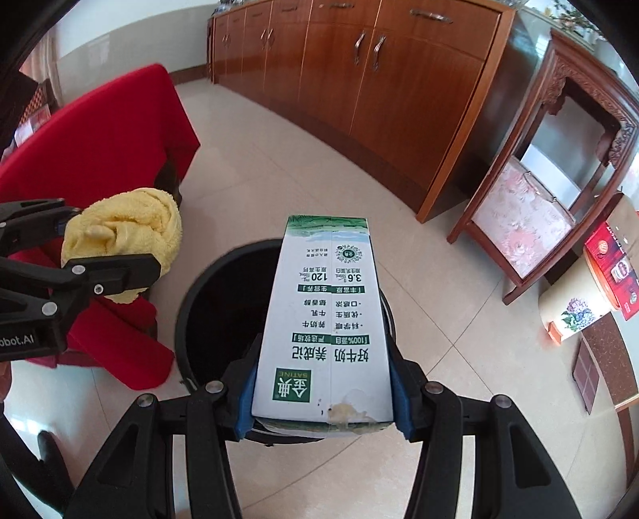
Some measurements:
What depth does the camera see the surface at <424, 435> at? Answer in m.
Somewhere near 0.058 m.
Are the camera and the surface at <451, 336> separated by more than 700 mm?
No.
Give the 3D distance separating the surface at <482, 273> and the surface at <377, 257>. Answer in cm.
Estimated: 37.3 cm.
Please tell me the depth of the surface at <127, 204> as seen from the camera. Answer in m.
Somewhere near 0.099 m.
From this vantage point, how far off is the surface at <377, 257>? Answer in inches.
25.5 in, roughly.
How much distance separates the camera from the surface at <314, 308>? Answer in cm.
Roughly 11.1 cm from the viewpoint.
